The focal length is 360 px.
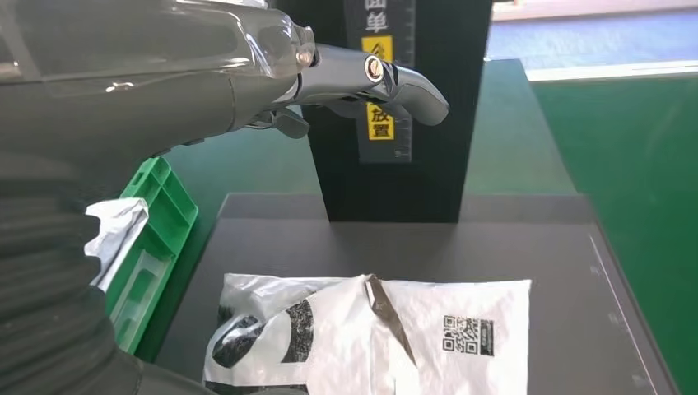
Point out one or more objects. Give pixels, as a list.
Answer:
- QR code (467, 336)

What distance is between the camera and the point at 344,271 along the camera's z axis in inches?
13.45
